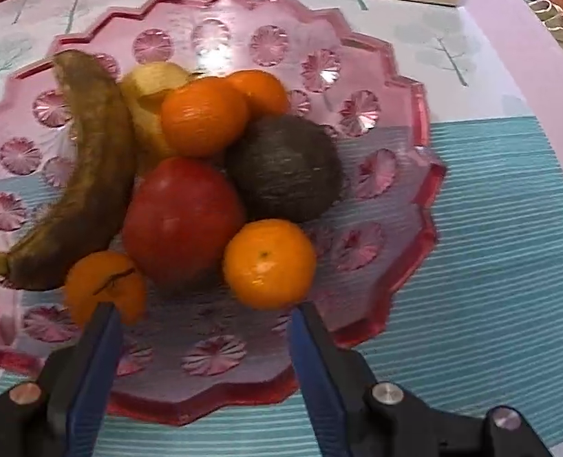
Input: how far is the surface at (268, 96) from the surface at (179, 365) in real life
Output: 15.2 centimeters.
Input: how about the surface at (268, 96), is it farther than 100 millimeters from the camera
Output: Yes.
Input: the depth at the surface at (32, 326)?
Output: 17.0 centimeters.
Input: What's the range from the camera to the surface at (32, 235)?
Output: 18.0 centimeters.
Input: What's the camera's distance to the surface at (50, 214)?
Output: 18.3 centimeters.
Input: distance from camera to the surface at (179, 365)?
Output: 16.9 centimeters.
